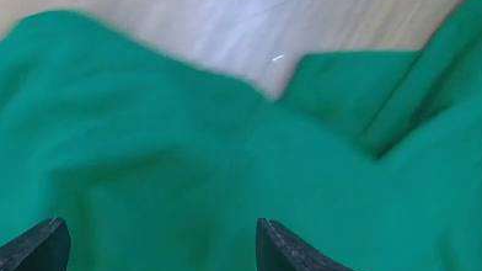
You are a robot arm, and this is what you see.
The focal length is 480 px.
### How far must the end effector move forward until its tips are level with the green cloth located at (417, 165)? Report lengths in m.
I'd say 0.056 m.

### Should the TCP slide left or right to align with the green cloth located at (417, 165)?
Right for the green cloth located at (417, 165).

